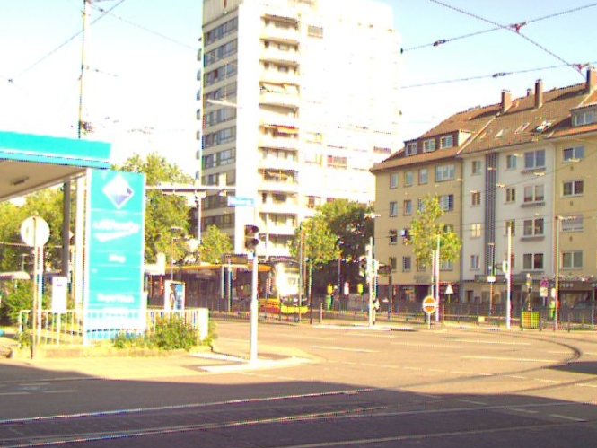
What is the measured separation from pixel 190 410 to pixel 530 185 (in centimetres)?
7024

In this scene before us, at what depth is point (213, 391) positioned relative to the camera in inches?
449

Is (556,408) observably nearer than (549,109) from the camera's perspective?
Yes

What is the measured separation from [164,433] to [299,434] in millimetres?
1259

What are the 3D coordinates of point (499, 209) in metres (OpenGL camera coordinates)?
(17.42, 1.11, -79.13)

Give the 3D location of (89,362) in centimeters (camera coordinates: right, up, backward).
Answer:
(-395, -249, -1623)

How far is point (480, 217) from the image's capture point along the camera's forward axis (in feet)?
264

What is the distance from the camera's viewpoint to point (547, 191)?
74.9m

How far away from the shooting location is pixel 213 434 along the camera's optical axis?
320 inches

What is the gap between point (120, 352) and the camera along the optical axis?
17.9 m

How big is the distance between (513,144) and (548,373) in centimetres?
6550

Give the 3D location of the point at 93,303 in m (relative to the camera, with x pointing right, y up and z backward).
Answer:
(-4.37, -1.64, -18.44)

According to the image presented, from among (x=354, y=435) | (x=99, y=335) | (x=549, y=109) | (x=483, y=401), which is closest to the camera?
(x=354, y=435)

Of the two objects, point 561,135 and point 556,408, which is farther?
point 561,135

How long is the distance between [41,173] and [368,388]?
59.3 feet

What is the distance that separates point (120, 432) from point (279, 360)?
10254mm

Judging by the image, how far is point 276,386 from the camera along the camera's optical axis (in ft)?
39.9

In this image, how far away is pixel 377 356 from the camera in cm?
1928

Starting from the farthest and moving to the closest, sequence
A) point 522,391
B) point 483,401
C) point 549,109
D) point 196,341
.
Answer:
point 549,109, point 196,341, point 522,391, point 483,401

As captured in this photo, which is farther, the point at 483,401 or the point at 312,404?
the point at 483,401

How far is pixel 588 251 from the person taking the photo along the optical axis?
71.2 meters

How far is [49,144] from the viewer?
2320 centimetres

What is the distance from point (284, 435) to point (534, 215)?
7387 centimetres
